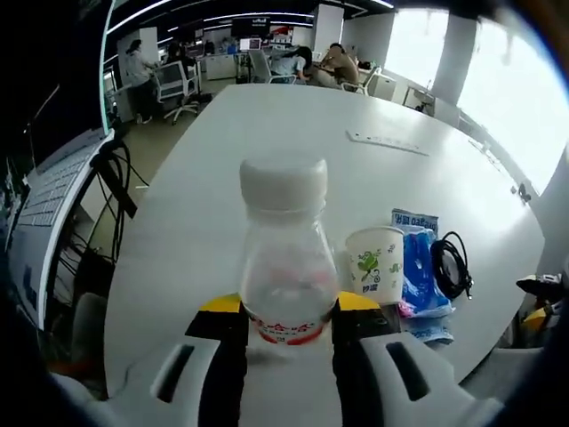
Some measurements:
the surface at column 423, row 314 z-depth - 147mm
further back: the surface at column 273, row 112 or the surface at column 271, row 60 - The surface at column 271, row 60
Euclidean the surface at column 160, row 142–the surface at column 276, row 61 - 1783mm
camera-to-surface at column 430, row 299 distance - 166mm
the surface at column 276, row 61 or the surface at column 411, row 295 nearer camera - The surface at column 411, row 295
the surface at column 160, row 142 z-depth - 1822mm
